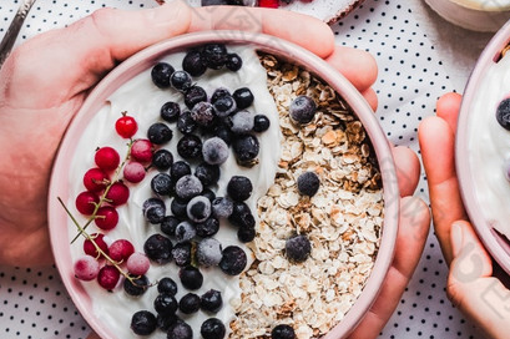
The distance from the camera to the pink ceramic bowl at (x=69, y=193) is 54.3 cm.
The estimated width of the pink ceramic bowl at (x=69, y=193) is 15.3 cm.
